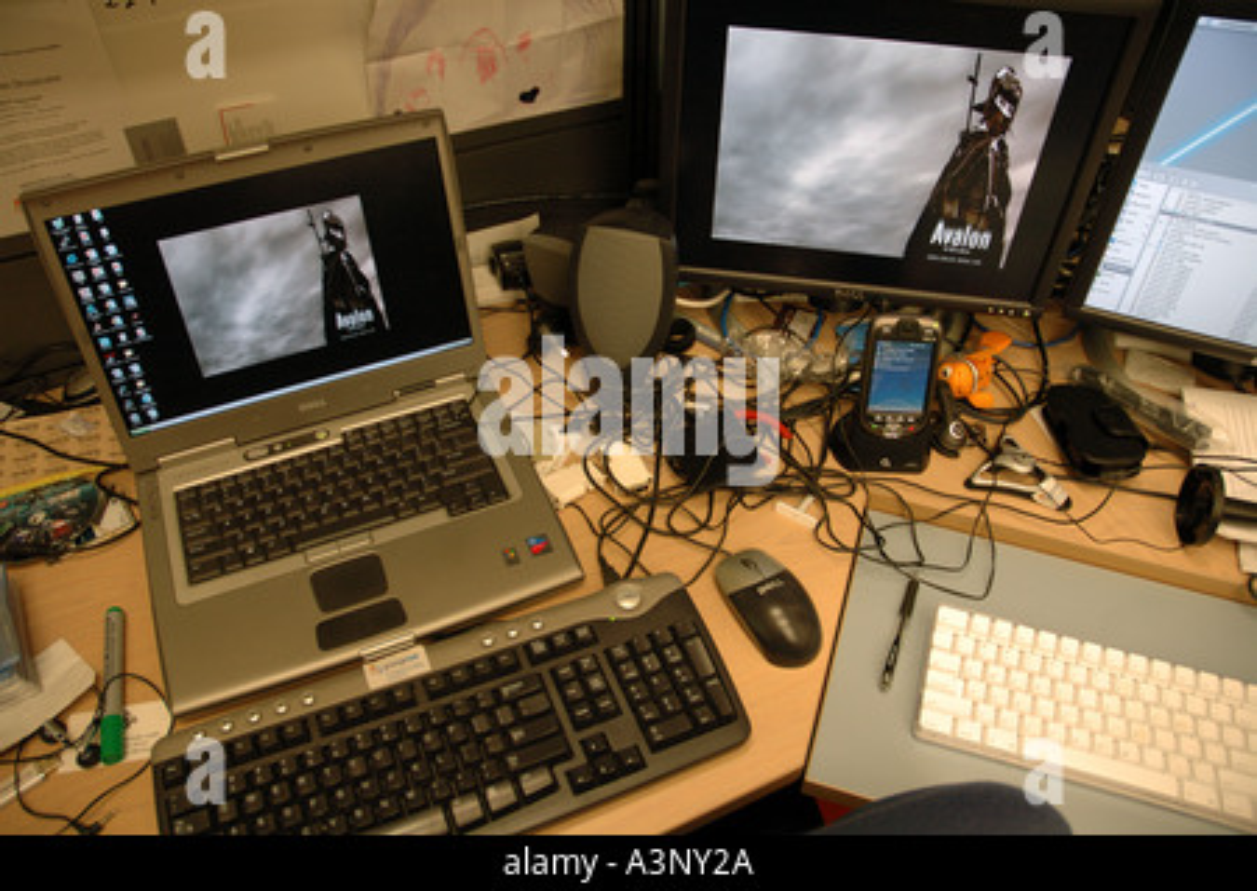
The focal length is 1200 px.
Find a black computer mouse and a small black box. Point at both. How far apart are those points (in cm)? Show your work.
Black computer mouse: pixel (772, 607), depth ~ 95.0 cm
Small black box: pixel (1096, 431), depth ~ 108.0 cm
Offset across the image ~ 33.8 cm
Depth offset = 108.0 - 95.0 = 13.0 cm
Straight-line distance = sqrt(offset across the image**2 + depth offset**2) = sqrt(33.8**2 + 13.0**2) = 36.2 cm
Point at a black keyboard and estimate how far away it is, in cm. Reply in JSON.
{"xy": [467, 727], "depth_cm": 86.0}
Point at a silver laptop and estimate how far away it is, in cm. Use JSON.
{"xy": [294, 395], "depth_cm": 101.1}
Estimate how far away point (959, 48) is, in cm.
99.1
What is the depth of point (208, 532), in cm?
96.4
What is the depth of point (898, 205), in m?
1.08
